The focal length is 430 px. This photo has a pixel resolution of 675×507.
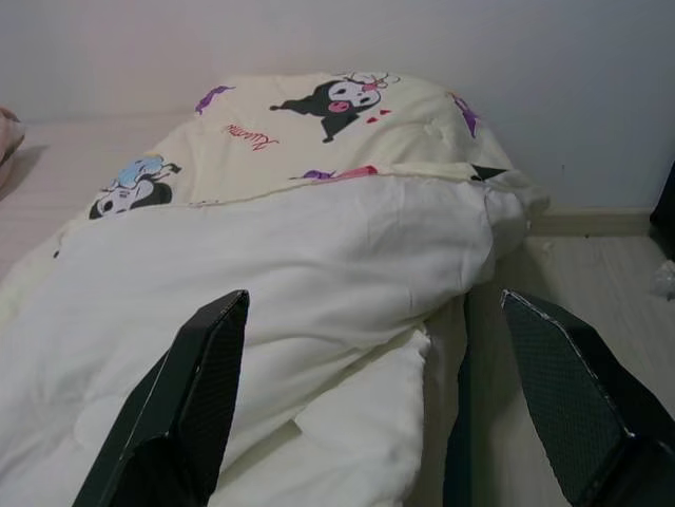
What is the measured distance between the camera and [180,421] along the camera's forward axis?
0.070 metres

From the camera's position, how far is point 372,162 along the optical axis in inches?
24.99

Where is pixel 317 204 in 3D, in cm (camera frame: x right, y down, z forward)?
(-1.9, -5.0, 46.1)

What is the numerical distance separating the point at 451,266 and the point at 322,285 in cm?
13.9

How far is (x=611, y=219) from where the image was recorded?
3.221 feet

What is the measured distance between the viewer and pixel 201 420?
77 millimetres

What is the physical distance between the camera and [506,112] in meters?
0.904

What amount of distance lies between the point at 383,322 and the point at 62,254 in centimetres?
37.1

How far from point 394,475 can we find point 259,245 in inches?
9.32

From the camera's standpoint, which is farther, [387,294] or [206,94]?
[206,94]

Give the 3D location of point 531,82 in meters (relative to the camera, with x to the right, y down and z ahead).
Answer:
(0.392, -0.339, 0.860)

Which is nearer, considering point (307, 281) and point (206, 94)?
point (307, 281)

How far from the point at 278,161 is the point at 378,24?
39.1cm

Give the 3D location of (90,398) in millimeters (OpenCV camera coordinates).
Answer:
(-212, 127, 372)

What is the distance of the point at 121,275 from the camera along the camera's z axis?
0.432 metres

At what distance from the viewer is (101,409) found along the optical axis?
14.18 inches

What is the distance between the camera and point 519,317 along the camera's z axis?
0.347ft

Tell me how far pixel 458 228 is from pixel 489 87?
56.4cm

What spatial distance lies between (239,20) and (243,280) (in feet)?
2.396

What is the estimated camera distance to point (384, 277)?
1.366 feet
